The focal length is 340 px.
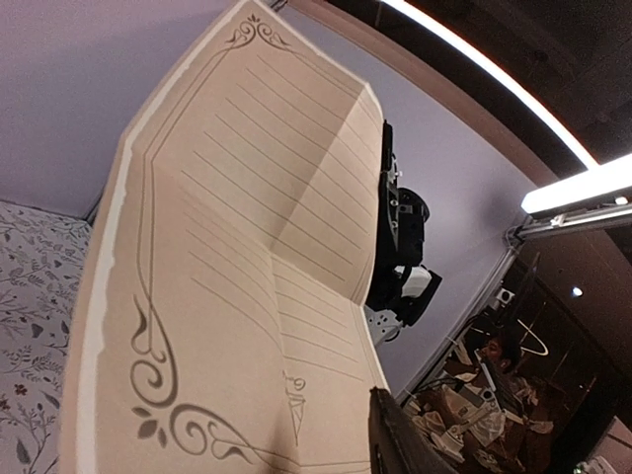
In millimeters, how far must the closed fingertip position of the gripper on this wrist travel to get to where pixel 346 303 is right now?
111

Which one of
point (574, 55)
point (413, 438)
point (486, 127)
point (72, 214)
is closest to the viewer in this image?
point (413, 438)

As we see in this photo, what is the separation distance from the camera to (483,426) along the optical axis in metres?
1.225

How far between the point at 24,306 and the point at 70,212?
1.708 ft

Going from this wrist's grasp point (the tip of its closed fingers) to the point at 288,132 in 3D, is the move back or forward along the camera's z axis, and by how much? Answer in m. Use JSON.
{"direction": "forward", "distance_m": 0.077}

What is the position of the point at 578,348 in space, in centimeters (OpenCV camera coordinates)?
(355.8, 155.3, 336.9)

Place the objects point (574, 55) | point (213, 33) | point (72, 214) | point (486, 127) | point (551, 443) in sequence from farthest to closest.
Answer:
point (551, 443) → point (486, 127) → point (574, 55) → point (72, 214) → point (213, 33)

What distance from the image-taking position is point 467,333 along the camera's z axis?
0.836 metres

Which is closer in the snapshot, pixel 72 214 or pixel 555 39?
pixel 72 214

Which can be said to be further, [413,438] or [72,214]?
[72,214]

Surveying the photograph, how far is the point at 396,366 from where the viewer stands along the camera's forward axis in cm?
82.2

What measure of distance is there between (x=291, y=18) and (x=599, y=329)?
15.742ft

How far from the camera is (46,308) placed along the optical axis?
1.312 feet

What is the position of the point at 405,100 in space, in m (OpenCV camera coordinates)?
(0.268, -0.383, 0.902)

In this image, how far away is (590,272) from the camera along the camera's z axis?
2.780 metres

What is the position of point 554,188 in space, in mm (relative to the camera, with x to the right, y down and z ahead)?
(549, -101, 627)

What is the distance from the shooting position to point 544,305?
3505 mm

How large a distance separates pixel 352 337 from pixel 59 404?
36.2cm

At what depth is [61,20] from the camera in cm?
41.1

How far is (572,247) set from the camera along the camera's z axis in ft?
9.264

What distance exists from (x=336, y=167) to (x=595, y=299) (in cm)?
438.3

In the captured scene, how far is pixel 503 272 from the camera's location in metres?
0.839

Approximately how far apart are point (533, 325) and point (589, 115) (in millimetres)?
2774

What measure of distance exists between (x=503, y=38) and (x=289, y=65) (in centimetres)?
248.6

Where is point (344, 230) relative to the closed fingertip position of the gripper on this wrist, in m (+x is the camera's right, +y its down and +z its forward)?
(0.018, -0.053, 0.108)

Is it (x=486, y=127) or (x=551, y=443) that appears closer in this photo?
(x=486, y=127)

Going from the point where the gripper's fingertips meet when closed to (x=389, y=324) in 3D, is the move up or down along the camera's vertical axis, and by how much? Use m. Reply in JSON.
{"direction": "down", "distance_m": 0.126}
